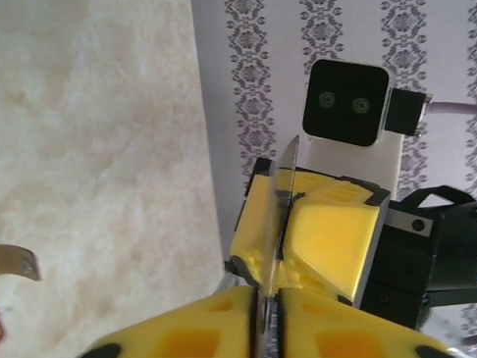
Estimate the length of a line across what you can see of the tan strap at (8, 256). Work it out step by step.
True span ~ 2.0 cm
Opposite edges: (7, 274), (9, 245)
Apparent span = sqrt((9 - 7)**2 + (274 - 245)**2) = 29 px
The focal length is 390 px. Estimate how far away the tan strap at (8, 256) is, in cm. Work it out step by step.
Depth = focal length * true span / apparent span = 390 * 2.0 / 29 = 26.9 cm
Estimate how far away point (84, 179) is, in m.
0.355
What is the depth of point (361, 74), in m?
0.199
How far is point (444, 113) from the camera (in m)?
0.644
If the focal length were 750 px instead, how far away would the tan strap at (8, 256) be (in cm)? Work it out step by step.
Depth = focal length * true span / apparent span = 750 * 2.0 / 29 = 51.7 cm
